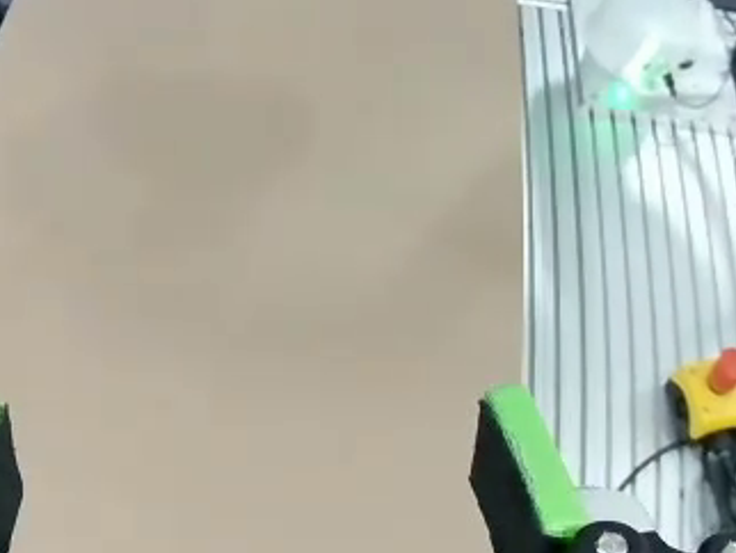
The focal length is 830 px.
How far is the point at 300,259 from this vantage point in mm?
772

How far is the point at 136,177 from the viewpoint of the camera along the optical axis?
2.593 ft

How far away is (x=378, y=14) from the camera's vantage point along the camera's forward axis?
91.5 cm

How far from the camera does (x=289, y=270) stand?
0.766m

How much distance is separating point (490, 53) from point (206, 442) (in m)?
0.524

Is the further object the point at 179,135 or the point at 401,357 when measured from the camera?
the point at 179,135

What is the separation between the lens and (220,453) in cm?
68.5

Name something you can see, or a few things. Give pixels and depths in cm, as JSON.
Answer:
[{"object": "bench", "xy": [270, 131], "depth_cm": 82.9}]

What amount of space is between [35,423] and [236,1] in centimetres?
52.2

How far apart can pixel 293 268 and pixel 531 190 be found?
1.212ft

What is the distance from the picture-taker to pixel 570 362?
35.85 inches

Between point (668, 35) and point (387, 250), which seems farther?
point (668, 35)

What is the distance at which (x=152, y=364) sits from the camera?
0.711 metres

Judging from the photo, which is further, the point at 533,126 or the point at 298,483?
the point at 533,126

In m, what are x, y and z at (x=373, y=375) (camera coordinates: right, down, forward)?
(0.006, 0.088, 0.731)

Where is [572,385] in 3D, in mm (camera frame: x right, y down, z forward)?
(227, 122, 898)

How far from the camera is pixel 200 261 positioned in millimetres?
759

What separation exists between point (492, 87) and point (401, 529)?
476 millimetres
